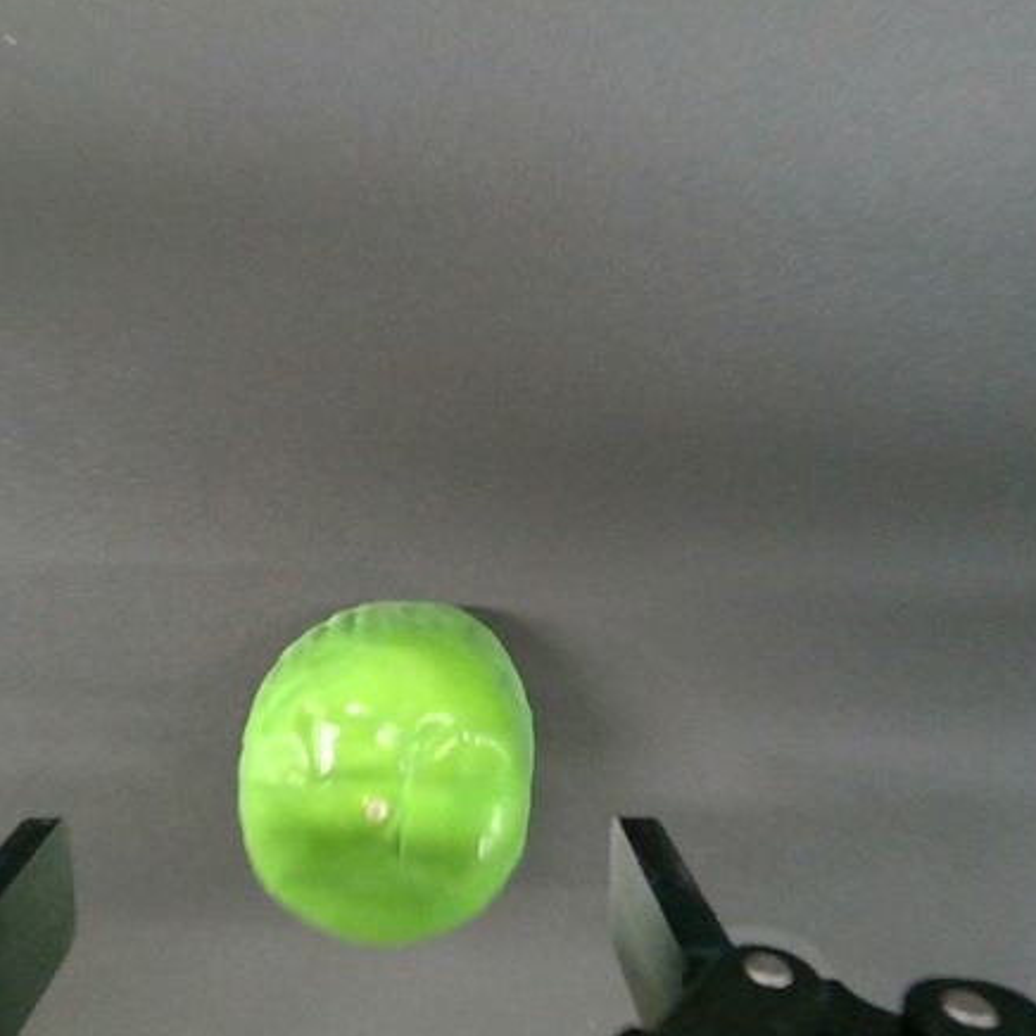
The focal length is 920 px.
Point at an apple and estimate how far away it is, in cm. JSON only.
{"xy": [383, 768], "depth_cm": 17.5}
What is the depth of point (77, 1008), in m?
0.251
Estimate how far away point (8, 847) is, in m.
0.138
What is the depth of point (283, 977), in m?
0.247
